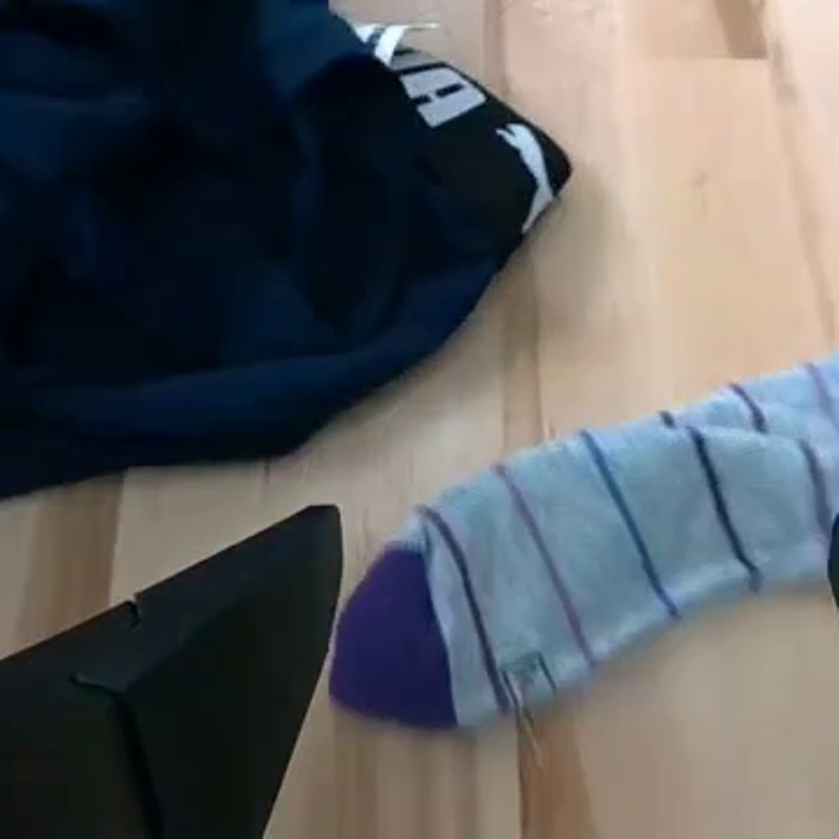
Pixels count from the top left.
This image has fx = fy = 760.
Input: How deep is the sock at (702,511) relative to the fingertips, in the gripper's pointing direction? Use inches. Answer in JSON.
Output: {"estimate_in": 3.4}
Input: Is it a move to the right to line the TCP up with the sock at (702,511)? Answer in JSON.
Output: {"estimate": true}
